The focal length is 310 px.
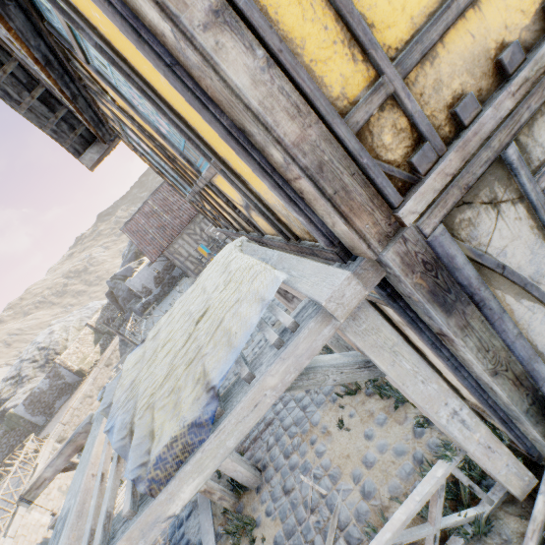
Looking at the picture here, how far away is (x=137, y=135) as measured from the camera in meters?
4.33

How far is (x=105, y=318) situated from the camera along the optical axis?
20.2 m

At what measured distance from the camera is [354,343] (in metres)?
2.09

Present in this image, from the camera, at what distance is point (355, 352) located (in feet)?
7.61

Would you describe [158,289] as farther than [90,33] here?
Yes

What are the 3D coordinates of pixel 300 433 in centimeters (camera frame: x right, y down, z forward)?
(48, 284, 543)

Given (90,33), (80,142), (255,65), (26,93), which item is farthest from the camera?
(80,142)

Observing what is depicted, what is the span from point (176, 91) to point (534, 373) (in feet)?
10.4

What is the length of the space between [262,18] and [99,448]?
3877mm

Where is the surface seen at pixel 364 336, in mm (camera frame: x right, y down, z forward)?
(606, 432, 2100)

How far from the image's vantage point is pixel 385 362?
7.18ft

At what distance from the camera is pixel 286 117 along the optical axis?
5.28ft

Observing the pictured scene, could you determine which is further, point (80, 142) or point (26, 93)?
point (80, 142)

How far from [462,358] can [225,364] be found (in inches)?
68.8

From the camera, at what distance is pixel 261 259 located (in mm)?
3318

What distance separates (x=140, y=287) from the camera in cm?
2725

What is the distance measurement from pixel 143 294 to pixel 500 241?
93.6 feet

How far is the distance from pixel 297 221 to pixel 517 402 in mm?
2163

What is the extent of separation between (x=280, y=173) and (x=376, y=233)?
0.66m

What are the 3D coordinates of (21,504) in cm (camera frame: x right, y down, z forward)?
(-354, 327, 412)

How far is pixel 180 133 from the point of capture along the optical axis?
2458 mm

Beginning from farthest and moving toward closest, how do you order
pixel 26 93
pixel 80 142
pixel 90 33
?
1. pixel 80 142
2. pixel 26 93
3. pixel 90 33

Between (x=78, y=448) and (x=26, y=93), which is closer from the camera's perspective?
(x=78, y=448)
